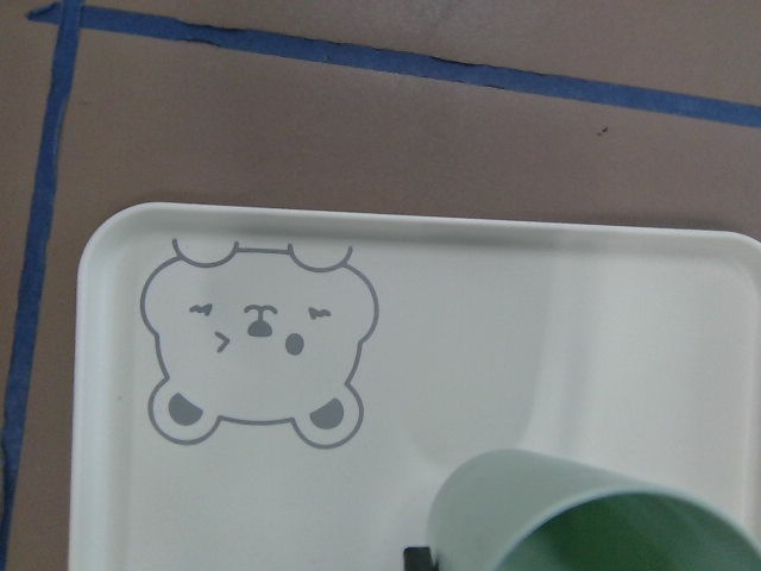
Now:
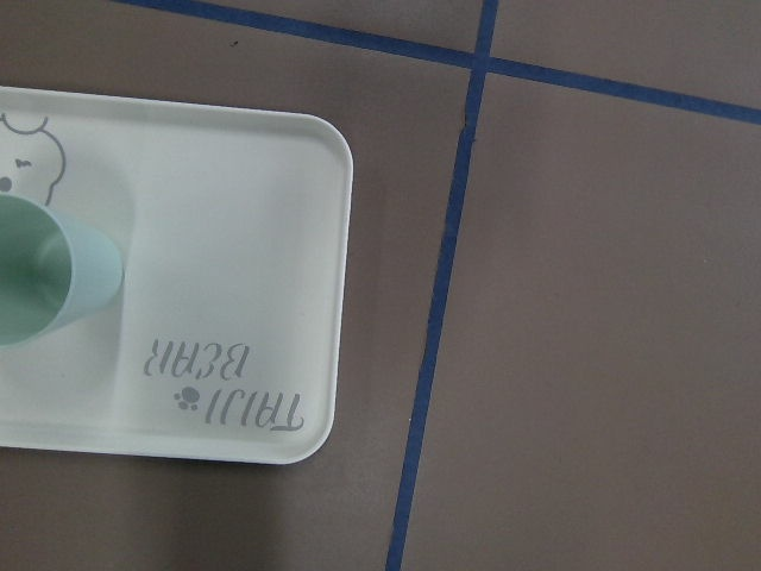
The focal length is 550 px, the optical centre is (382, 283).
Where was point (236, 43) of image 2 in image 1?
[604, 130]
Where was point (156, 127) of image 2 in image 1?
[502, 254]
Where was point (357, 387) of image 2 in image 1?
out of view
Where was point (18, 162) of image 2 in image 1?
[312, 312]
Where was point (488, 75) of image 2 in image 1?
out of view
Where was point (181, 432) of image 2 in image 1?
out of view
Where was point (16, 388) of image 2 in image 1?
out of view
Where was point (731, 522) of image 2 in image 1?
out of view
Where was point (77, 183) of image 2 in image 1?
[395, 338]
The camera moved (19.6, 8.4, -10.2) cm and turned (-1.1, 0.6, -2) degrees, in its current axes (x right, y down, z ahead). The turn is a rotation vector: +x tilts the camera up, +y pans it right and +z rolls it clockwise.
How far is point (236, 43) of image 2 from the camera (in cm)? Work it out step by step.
Same point in image 1: (604, 130)
Lens distortion: small
Without the rotation = (604, 130) rotated by (1.1, -0.6, 2) degrees = (604, 127)
Shift in x = 604 − 236 = 368 px
Pixels from centre = 604 − 382 = 222 px
Depth = (focal length × move right − pixels from centre × move ahead) / shift = (550 × 19.6 − 222 × (-10.2)) / 368 = (10780 − (-2264.4)) / 368 = 13044.4 / 368 = 35.4 cm
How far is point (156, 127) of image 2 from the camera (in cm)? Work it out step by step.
Same point in image 1: (502, 254)
Lens distortion: small
Without the rotation = (502, 254) rotated by (1.1, -0.6, 2) degrees = (497, 248)
Shift in x = 497 − 156 = 341 px
Pixels from centre = 497 − 382 = 115 px
Depth = (focal length × move right − pixels from centre × move ahead) / shift = (550 × 19.6 − 115 × (-10.2)) / 341 = (10780 − (-1173)) / 341 = 11953 / 341 = 35.1 cm
